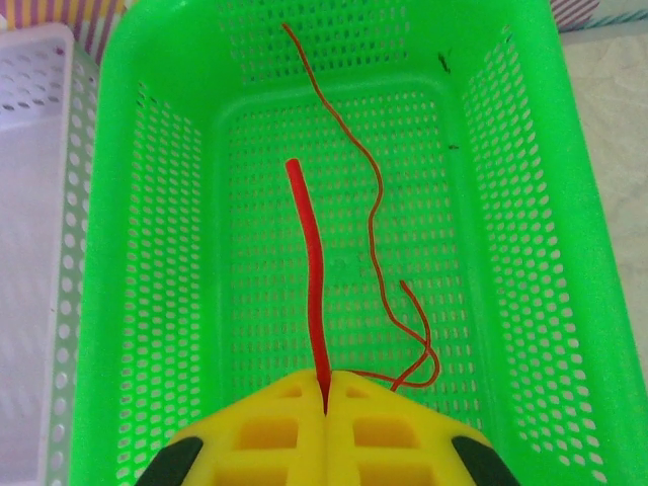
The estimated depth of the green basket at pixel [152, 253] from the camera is 24.9 centimeters.
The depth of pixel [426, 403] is 26.3 centimeters.
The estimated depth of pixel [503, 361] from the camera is 25.0 centimeters.
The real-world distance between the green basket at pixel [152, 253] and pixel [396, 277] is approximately 16.4 centimeters.
